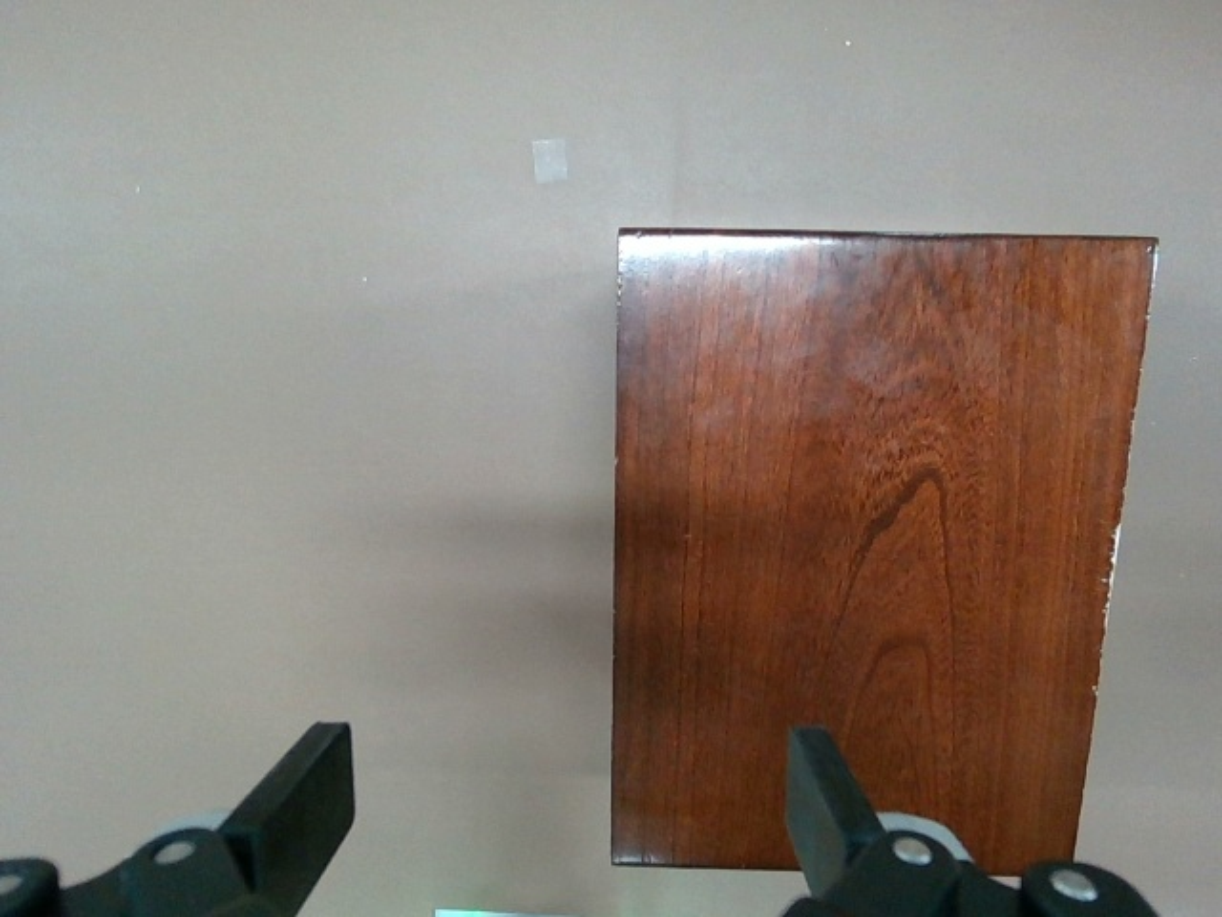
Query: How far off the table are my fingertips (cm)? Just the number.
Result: 42.5
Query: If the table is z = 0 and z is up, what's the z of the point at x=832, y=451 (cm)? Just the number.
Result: 21.0
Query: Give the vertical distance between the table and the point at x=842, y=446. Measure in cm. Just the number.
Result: 21.0
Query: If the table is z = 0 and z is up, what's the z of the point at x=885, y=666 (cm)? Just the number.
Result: 20.9
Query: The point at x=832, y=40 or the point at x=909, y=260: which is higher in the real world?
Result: point at x=909, y=260
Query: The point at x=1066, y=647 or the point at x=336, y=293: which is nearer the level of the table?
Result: point at x=336, y=293
